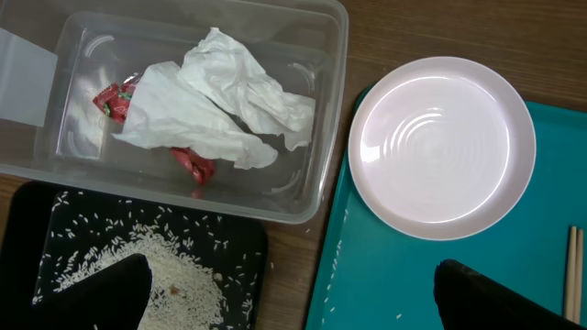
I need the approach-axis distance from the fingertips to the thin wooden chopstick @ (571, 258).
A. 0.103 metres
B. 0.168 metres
B
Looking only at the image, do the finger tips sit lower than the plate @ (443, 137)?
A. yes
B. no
A
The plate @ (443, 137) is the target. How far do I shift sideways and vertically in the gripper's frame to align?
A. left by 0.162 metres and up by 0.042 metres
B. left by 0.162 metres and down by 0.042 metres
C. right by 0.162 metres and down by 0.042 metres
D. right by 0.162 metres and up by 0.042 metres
C
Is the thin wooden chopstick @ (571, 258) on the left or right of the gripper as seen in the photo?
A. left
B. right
B
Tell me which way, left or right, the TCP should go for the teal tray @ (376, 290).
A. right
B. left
A
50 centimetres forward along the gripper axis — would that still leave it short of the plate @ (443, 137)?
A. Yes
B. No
B
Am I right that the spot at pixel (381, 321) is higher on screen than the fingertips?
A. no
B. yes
A
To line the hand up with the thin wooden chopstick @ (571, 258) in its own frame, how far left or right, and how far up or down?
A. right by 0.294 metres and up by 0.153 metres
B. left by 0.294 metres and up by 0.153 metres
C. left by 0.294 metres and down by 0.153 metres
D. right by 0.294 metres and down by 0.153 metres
D
